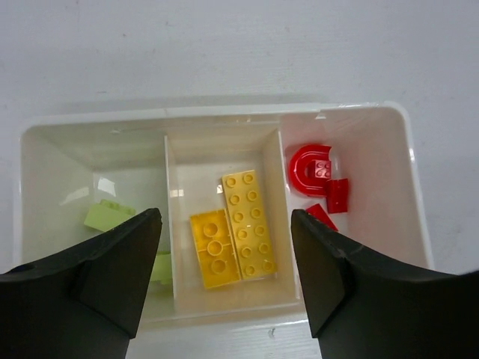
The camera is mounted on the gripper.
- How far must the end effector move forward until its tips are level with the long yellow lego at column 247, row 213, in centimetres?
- about 6.4 centimetres
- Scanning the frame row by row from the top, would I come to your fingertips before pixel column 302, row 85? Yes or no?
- no
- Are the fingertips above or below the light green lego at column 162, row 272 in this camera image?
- above
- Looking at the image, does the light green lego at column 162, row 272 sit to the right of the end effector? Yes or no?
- no
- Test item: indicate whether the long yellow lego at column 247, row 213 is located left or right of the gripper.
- right
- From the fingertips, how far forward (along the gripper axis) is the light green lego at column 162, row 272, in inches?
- about 0.4 inches
